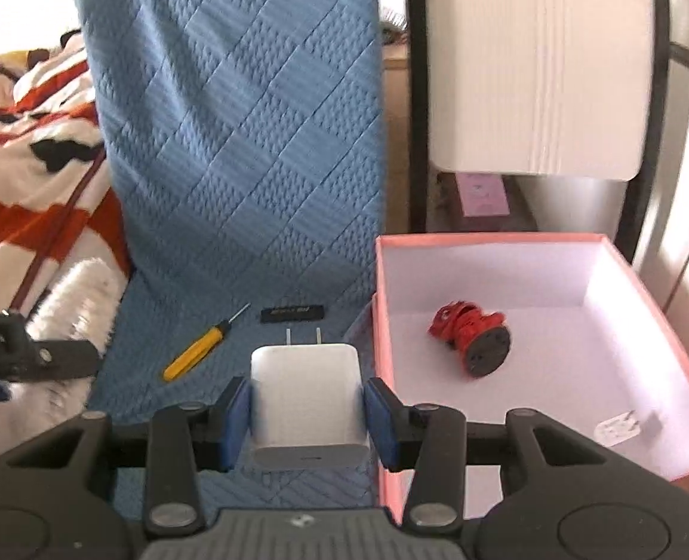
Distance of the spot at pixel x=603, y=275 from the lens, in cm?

I'd say 48.7 centimetres.

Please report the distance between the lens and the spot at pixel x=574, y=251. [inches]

Depth: 19.1 inches.

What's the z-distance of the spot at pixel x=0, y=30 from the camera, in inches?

Its depth is about 42.2 inches.

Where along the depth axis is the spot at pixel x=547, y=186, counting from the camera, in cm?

I'd say 105.4 centimetres.

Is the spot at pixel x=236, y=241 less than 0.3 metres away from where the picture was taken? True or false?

false

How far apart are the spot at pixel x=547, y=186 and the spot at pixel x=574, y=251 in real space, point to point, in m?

approx 0.654 metres

